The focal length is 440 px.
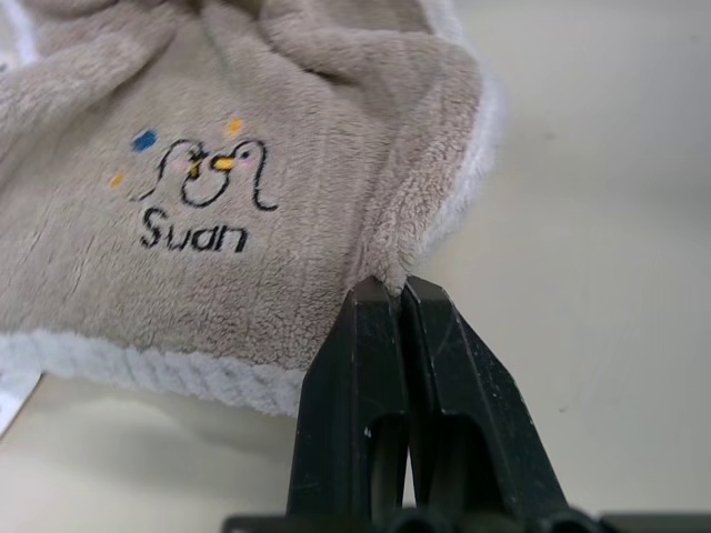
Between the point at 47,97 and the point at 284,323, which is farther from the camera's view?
the point at 47,97

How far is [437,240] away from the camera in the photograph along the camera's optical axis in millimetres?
100

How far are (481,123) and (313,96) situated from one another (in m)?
0.05

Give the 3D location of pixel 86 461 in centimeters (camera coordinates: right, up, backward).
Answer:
(-6.9, -5.0, -11.2)

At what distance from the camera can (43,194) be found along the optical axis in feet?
0.45

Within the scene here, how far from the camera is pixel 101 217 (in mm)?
127

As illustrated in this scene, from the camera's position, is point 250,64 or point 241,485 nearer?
point 241,485

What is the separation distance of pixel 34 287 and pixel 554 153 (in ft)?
0.49

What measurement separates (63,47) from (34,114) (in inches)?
1.37

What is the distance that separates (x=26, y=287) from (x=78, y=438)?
0.148 feet

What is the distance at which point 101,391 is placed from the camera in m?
0.11

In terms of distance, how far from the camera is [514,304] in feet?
0.35

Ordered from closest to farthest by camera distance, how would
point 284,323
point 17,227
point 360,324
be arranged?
point 360,324
point 284,323
point 17,227

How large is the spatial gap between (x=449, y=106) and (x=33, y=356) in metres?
0.13

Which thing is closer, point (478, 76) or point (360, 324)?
point (360, 324)

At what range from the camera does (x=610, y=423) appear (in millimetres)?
101

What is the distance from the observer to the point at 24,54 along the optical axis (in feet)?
0.51

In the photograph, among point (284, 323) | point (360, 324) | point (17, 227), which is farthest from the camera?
point (17, 227)

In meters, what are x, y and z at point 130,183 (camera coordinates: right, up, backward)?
(-0.067, 0.025, -0.130)

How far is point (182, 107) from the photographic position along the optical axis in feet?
0.46

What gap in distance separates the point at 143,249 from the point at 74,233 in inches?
1.03

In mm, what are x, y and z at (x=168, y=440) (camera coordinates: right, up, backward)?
(-46, -42, -107)

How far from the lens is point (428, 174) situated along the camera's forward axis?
0.323 ft
